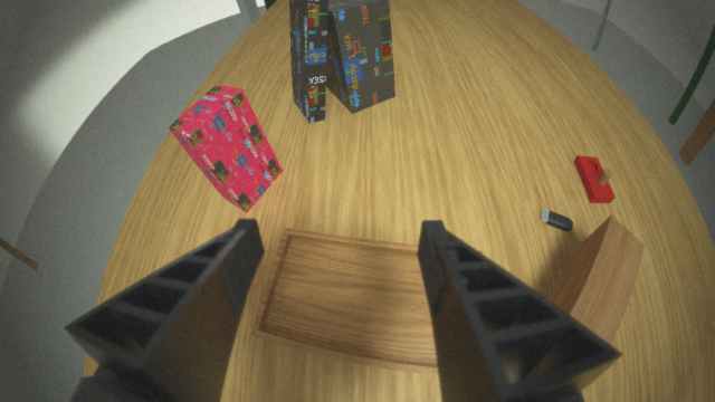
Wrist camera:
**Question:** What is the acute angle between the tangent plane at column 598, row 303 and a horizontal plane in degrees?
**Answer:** 0 deg

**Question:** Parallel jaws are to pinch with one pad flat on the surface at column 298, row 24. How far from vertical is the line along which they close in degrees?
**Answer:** 76 deg

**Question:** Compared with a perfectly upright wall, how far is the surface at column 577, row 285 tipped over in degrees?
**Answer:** 0 deg

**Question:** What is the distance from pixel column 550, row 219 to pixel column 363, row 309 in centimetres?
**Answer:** 22 cm

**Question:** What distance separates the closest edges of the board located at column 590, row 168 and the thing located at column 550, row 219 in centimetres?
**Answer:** 5 cm

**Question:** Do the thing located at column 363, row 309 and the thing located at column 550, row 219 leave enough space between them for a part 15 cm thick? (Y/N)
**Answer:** N

